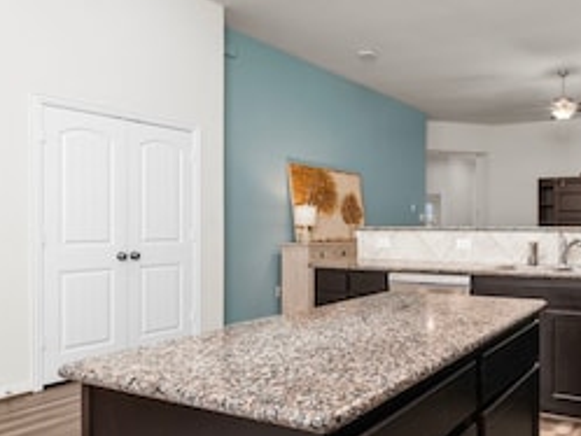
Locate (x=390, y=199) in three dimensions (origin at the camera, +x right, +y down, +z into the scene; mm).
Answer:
(1540, -272, 8517)

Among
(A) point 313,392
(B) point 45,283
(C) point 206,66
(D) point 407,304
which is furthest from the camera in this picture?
(C) point 206,66

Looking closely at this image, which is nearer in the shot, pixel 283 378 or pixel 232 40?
pixel 283 378

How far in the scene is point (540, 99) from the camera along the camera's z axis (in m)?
7.72

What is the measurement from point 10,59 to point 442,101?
18.2ft

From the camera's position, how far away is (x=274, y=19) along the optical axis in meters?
5.90

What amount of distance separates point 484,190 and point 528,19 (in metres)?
4.83

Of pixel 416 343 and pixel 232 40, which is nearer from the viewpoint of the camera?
pixel 416 343

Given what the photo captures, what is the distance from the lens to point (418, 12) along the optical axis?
5238 mm

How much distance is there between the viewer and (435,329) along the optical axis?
1.57m

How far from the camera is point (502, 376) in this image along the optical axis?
5.30 feet

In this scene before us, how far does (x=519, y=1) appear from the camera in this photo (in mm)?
4704

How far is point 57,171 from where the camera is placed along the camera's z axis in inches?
187

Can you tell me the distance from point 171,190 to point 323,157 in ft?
7.64

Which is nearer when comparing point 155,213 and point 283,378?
point 283,378

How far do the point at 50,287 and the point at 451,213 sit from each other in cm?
690

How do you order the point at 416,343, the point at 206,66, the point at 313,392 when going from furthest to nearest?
the point at 206,66, the point at 416,343, the point at 313,392

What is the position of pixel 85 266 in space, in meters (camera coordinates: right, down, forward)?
(-1.39, 0.37, 4.90)

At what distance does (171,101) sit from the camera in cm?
539

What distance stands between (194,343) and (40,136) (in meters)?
3.52

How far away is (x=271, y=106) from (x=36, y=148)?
2.62 m

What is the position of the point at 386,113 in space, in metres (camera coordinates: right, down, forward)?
(1.46, -1.52, 8.44)

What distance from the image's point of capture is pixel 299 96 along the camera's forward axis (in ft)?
22.9
